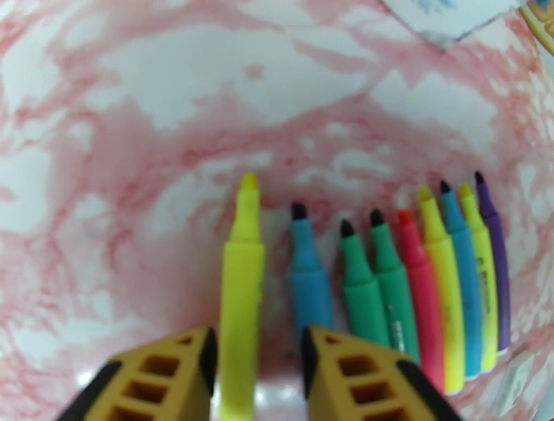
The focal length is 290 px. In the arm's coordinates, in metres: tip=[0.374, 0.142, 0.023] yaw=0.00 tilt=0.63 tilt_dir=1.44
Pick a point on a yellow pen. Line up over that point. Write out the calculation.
Yellow pen: pixel (241, 291)
Spot straight below the gripper: (265, 332)
Gap right in the image ≈ -0.009 m
Gap up in the image ≈ 0.017 m
Image right, in the arm's axes = (cos(yaw), sin(yaw)) = (cos(0.00), sin(0.00)) = (1.000, 0.000)
Image up, in the arm's axes = (-sin(yaw), cos(yaw)) = (0.000, 1.000)
Move = gap right · image right + gap up · image up = -0.009 · (1.000, 0.000) + 0.017 · (0.000, 1.000) = (-0.009, 0.017) m
Target = tip + move = (0.374, 0.142) + (-0.009, 0.017) = (0.365, 0.159) m
Distance to move = √((-0.009)² + 0.017²) = 0.019 m
Already lined up (within 0.02 m)? 0.019 < 0.02, so yes
